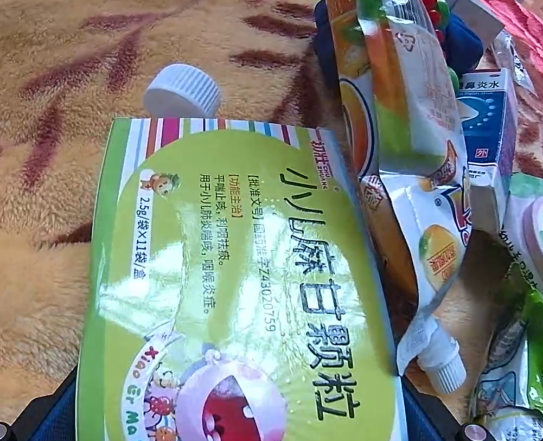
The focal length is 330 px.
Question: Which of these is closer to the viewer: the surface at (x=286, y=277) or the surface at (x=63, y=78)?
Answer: the surface at (x=286, y=277)

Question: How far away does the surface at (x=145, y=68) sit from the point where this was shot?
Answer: 153 mm

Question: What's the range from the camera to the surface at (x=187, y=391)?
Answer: 68 mm

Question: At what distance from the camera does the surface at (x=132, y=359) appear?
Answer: 69 mm

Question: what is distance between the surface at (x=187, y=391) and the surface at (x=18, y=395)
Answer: 68 mm

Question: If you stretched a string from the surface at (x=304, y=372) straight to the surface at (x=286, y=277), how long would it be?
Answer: 26 mm

